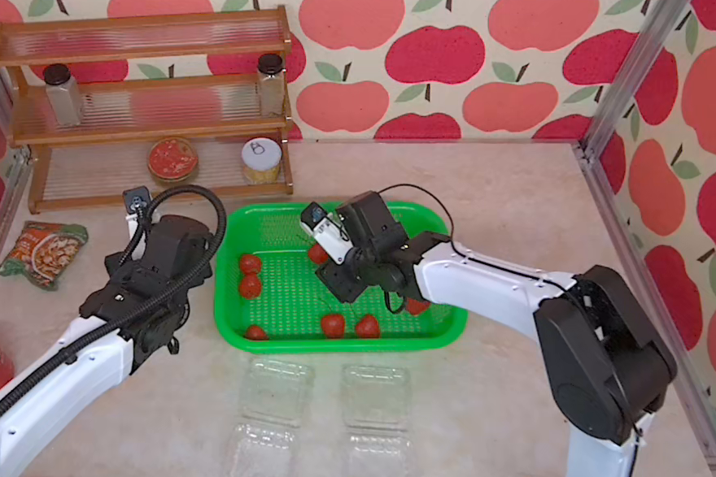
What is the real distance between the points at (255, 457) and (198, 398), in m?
0.12
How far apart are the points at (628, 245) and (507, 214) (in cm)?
23.9
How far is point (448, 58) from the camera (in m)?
1.13
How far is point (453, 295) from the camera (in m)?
0.65
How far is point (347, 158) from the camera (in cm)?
121.8
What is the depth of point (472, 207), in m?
1.13
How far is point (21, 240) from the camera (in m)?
1.05
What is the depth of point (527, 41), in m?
1.10
